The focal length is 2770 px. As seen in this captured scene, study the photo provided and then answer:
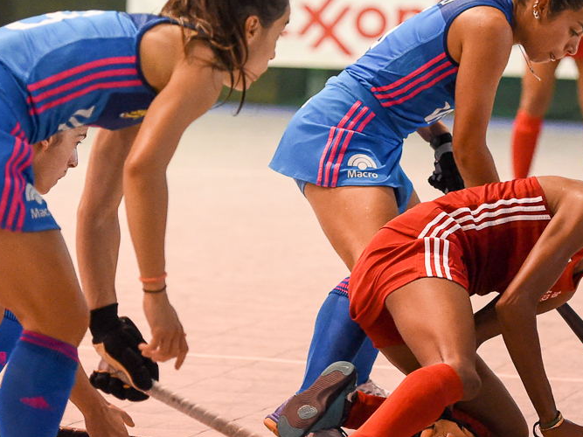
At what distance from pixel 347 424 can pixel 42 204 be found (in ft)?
5.43

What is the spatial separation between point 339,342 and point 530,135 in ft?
26.6

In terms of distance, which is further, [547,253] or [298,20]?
[298,20]

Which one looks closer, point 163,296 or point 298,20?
point 163,296

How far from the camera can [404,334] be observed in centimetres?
643

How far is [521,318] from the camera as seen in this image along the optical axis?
6.33 metres

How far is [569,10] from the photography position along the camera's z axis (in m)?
7.47

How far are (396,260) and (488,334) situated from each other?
1.68ft

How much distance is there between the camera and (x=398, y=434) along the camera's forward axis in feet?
19.8

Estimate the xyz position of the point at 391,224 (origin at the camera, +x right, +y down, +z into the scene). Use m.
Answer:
(0.25, 0.01, 6.97)

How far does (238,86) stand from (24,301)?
2.30 feet

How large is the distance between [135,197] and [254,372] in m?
3.51

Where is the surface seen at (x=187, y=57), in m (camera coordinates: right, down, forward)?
(-0.20, -0.31, 5.40)

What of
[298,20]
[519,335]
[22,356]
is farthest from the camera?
[298,20]

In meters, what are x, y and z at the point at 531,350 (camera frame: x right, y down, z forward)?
(0.56, 0.31, 6.39)

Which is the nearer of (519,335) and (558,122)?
(519,335)

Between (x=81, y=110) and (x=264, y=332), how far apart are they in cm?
458

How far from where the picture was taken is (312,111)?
790cm

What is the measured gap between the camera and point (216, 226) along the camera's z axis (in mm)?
14659

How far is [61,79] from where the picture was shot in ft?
17.9

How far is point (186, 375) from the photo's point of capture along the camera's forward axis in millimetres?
8650

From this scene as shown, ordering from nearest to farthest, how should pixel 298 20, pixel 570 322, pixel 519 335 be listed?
1. pixel 519 335
2. pixel 570 322
3. pixel 298 20

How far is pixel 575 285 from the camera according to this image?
7.20 metres
